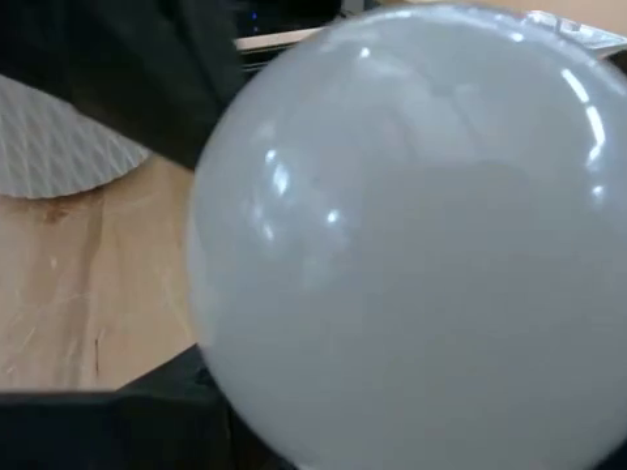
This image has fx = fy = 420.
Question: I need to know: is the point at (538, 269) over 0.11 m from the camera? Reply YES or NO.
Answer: NO.

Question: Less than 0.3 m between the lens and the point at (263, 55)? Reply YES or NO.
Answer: NO.

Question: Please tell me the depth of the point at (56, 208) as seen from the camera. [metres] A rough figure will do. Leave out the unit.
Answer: 0.29

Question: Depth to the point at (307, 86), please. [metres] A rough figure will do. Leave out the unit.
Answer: 0.06

